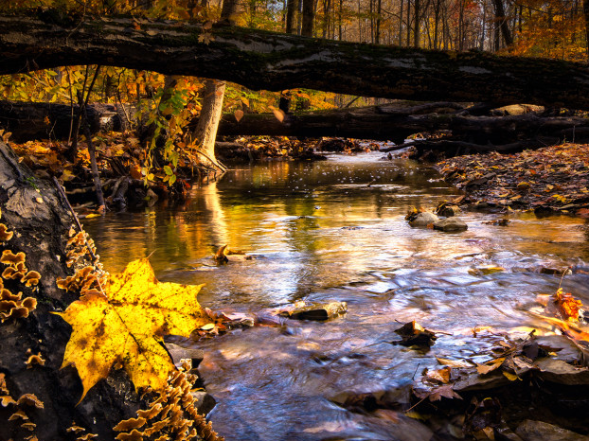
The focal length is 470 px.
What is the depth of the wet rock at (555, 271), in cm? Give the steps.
Edge pixels: (539, 271), (571, 271)
Actual size ≈ 24.3 cm
Size in pixels = 571 - 539 = 32 px
Distance from the camera = focal length × actual size / size in pixels = 470 × 24.3 / 32 = 356.9 cm
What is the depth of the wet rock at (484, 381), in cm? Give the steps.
Edge pixels: (452, 386), (509, 380)
Actual size ≈ 22.8 cm
Size in pixels = √((509 - 452)² + (386 - 380)²) = 57 px
Distance from the camera = focal length × actual size / size in pixels = 470 × 22.8 / 57 = 188.0 cm
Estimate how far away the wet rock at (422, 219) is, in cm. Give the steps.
Edge pixels: (410, 220), (438, 220)
Actual size ≈ 33.3 cm
Size in pixels = 438 - 410 = 28 px
Distance from the camera = focal length × actual size / size in pixels = 470 × 33.3 / 28 = 559.0 cm
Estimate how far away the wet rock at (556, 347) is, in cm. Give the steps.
Edge pixels: (535, 338), (582, 358)
Actual size ≈ 25.0 cm
Size in pixels = √((582 - 535)² + (358 - 338)²) = 51 px
Distance from the camera = focal length × actual size / size in pixels = 470 × 25.0 / 51 = 230.4 cm
